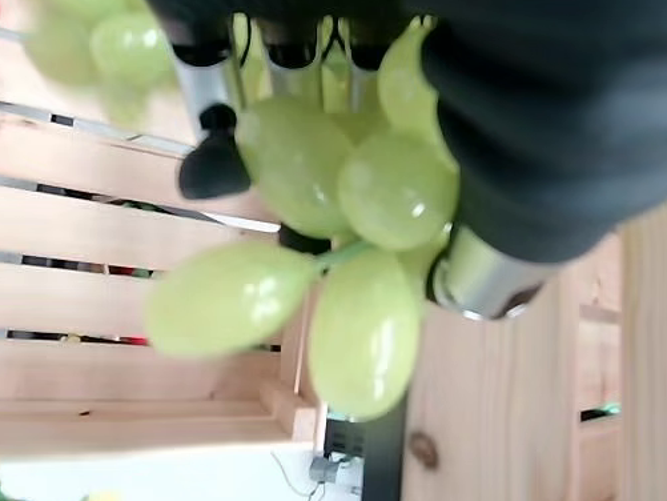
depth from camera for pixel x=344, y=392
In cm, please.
10.5 centimeters

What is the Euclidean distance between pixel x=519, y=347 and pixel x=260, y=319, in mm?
132 millimeters

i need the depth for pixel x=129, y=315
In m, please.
0.404 meters

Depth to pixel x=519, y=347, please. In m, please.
0.184 meters

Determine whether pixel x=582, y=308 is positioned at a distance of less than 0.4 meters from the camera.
yes

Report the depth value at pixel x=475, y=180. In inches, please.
2.7 inches

